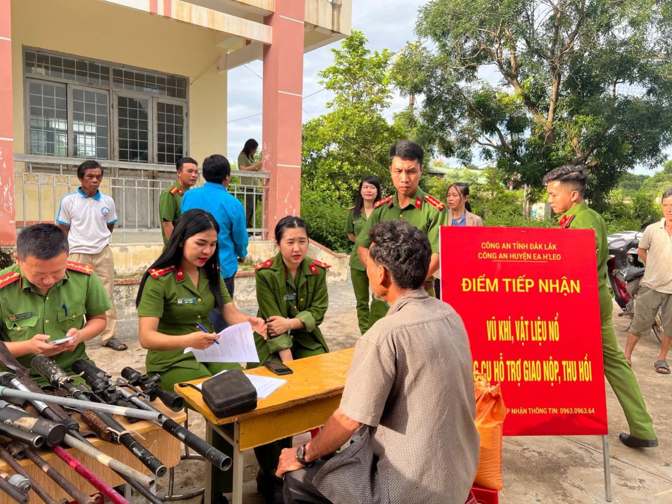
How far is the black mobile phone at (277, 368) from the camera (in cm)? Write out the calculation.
Edge pixels: (263, 363), (292, 373)
Real size across the view ~ 15.3 cm
Size in pixels = sqrt((292 - 263)**2 + (373 - 363)**2) = 31 px
Focal length ~ 510 px
Distance = focal length * real size / size in pixels = 510 * 15.3 / 31 = 251.7 cm
